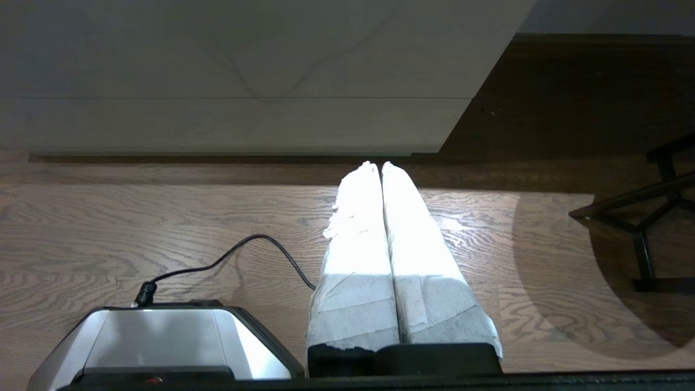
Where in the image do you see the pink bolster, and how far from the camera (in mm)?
This image doesn't seem to have a pink bolster in it.
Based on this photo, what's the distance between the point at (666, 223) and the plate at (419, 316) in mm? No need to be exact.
I don't see the plate anywhere in the frame.
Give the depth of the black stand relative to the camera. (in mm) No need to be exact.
about 846 millimeters
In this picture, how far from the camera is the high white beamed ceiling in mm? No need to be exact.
The camera can't see the high white beamed ceiling from here.
